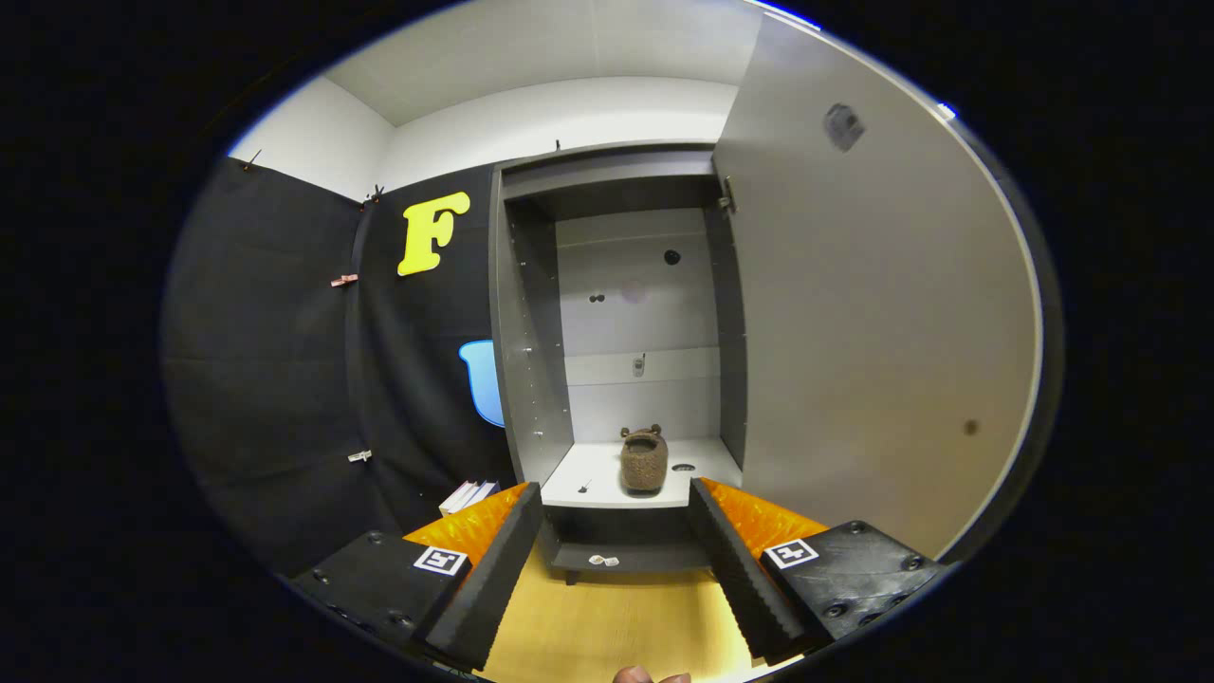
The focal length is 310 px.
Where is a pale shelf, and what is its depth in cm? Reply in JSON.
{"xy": [593, 470], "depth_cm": 52.0}
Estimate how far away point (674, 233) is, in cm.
61.3
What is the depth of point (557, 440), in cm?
56.5
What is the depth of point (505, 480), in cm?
79.9
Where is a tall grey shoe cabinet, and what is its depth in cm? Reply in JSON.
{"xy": [526, 360], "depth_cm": 47.3}
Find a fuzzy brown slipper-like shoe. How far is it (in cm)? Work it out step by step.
Position in the image: (644, 460)
Edge pixels: (620, 460), (667, 460)
Size in pixels = 667 - 620 = 47 px
Real size ≈ 7.0 cm
Depth = focal length · real size / size in pixels = 310 · 7.0 / 47 = 46.2 cm
